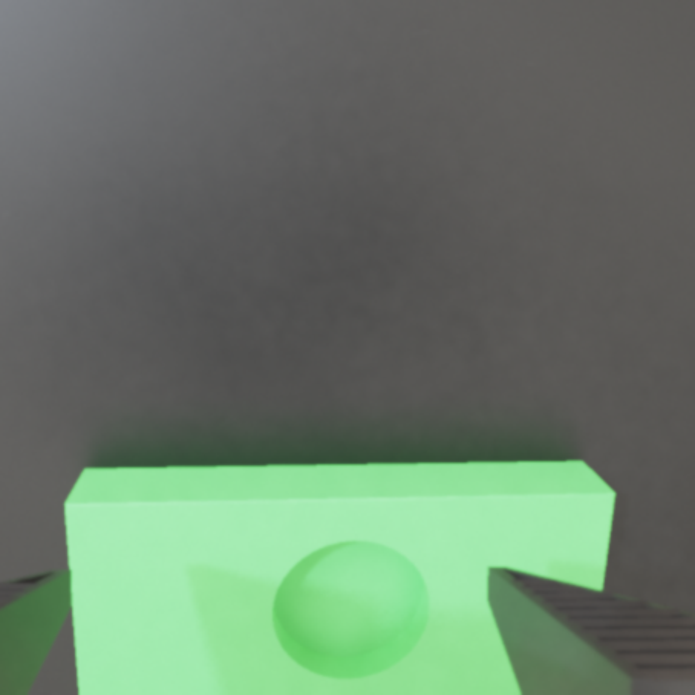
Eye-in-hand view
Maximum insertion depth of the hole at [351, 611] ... 0.7 cm
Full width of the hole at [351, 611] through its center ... 3.6 cm
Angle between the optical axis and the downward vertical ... 17°
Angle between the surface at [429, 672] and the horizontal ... 0°
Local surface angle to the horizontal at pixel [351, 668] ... 90°
